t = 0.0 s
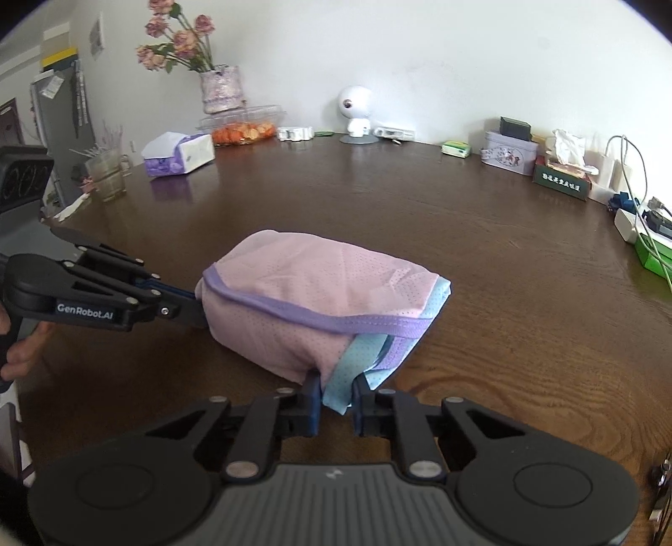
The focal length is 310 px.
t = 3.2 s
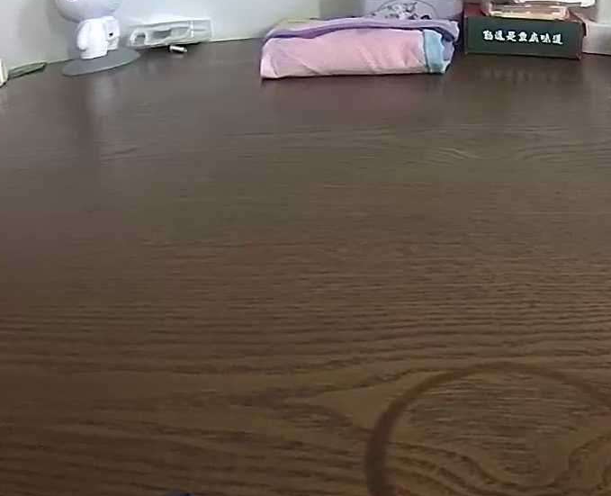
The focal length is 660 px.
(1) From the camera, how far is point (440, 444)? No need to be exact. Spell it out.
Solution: one hundred seventy-five millimetres
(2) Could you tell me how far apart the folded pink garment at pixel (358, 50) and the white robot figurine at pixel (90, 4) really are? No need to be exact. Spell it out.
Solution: three hundred fourteen millimetres
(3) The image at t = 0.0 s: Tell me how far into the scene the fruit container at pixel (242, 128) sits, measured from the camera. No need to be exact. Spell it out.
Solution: seven hundred twenty-five millimetres
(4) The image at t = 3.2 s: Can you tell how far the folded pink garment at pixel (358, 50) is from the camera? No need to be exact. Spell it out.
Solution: five hundred seventeen millimetres
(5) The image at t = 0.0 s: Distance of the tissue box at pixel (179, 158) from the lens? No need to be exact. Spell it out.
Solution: five hundred thirty-four millimetres
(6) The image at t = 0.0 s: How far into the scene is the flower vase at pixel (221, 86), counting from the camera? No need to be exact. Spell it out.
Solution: seven hundred forty-six millimetres
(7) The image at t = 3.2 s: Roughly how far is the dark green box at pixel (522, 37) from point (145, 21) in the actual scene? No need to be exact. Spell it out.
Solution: four hundred thirty-two millimetres
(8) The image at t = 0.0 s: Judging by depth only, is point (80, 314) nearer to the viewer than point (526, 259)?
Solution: yes
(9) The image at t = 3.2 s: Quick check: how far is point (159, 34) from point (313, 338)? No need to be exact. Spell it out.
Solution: five hundred seventy-eight millimetres
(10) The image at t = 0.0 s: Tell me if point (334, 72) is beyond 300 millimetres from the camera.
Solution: yes
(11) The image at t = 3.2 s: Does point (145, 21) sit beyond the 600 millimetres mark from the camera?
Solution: yes
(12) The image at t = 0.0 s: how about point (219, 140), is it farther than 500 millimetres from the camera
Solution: yes
